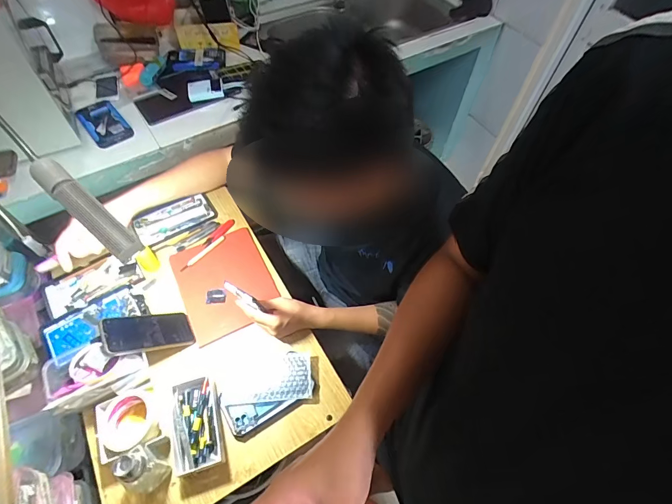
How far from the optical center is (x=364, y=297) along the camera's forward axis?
89.5 cm

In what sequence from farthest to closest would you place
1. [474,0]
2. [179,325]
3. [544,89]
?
[544,89] → [474,0] → [179,325]

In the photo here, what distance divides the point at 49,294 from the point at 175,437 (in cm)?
43.7

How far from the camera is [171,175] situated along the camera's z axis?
71.8 cm

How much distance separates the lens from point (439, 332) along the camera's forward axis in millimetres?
386

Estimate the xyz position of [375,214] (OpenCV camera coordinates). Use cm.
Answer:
(6.4, -6.1, 59.3)

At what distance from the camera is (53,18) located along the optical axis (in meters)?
0.899

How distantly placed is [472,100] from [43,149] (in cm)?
138.8

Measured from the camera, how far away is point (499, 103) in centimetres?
150.9

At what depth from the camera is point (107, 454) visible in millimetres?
606

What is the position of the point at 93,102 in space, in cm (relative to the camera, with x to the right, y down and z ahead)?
(-63.5, -39.1, 95.1)

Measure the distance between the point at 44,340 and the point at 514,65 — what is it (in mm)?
1688

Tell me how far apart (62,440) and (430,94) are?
140.3 cm

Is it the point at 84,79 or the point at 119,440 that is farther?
the point at 84,79

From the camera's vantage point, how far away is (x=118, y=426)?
26.08 inches

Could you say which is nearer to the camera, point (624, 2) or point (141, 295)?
point (141, 295)

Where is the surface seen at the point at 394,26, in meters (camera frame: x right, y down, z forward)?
(0.177, -0.689, 1.108)

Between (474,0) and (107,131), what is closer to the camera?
(107,131)

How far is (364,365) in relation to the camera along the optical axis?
2.874 ft

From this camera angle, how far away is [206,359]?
0.742 metres

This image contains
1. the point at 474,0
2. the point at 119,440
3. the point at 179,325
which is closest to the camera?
the point at 119,440

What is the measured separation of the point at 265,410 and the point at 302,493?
0.401 metres

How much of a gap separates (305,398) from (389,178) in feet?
1.482
